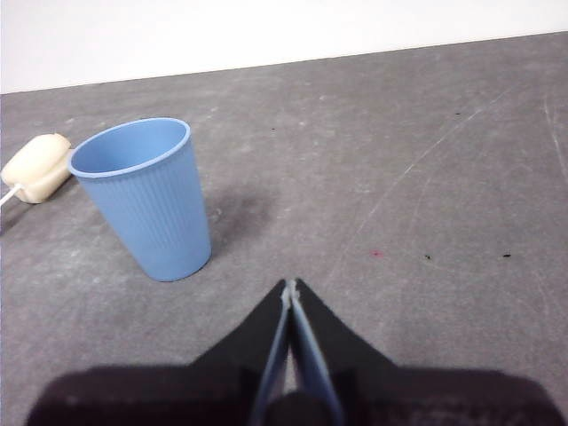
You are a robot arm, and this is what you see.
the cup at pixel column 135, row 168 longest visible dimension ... 12 centimeters
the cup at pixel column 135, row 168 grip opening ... 7 centimeters
